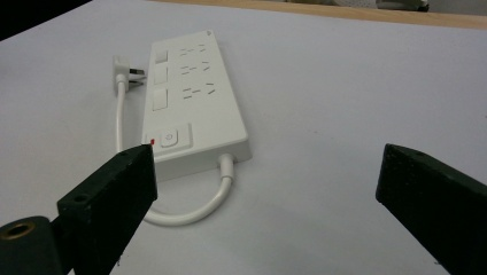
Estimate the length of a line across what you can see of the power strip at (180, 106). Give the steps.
Real span ≈ 8.2 cm
Edges: (145, 115), (232, 93)
Apparent span = √((232 - 145)² + (115 - 93)²) = 90 px
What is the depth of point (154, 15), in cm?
47.2
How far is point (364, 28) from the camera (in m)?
0.337
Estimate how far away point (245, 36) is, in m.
0.365
